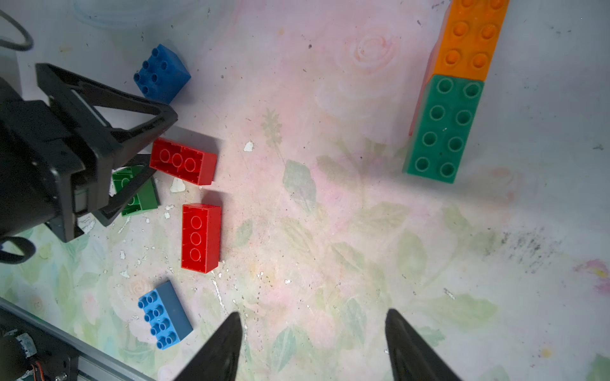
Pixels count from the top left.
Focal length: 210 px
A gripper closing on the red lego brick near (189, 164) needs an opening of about 3 cm.
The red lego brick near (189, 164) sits 22 cm from the camera.
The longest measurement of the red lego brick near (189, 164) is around 7 cm.
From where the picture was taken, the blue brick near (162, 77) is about 22 cm away.
